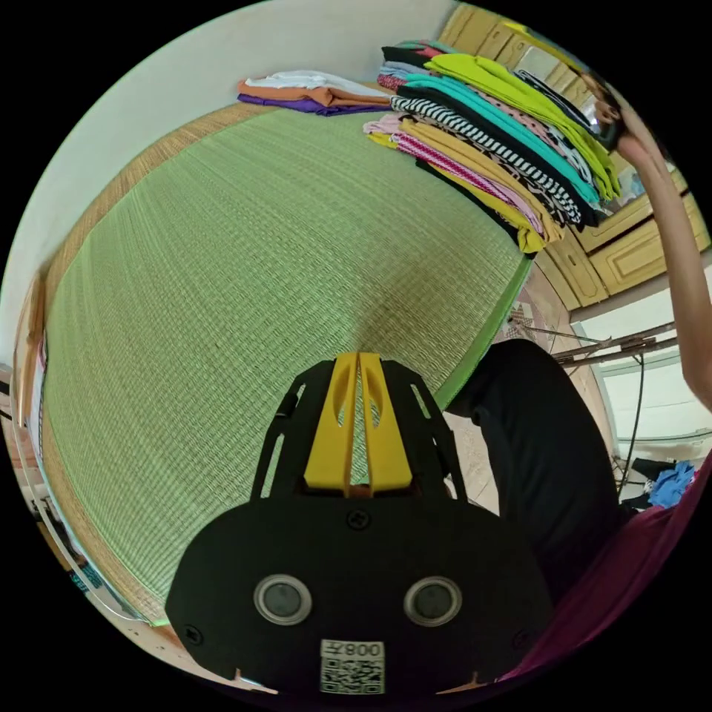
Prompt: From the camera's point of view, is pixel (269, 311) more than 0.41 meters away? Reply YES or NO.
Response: NO.

